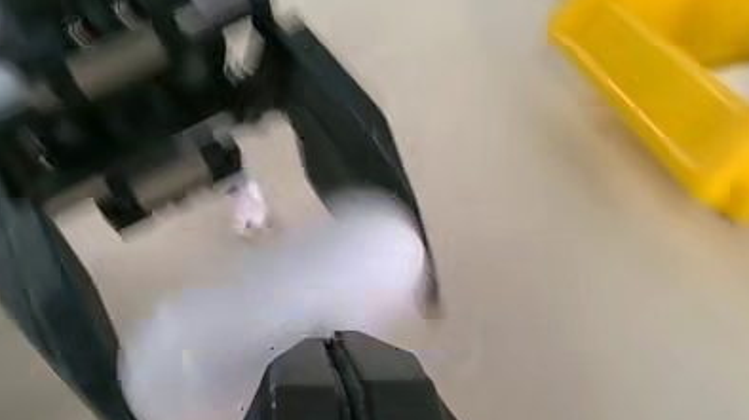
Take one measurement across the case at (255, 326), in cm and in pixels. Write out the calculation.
True span ≈ 5.8 cm
Edges: (132, 404), (414, 228)
Span in pixels = √((414 - 132)² + (404 - 228)²) = 332 px
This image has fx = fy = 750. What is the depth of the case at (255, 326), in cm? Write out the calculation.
Distance = focal length × true span / span in pixels = 750 × 5.8 / 332 = 13.1 cm
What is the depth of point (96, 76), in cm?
14.8
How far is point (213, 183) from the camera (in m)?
0.182
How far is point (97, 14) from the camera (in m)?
0.149
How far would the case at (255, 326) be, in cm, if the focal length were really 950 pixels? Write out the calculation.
Distance = focal length × true span / span in pixels = 950 × 5.8 / 332 = 16.6 cm
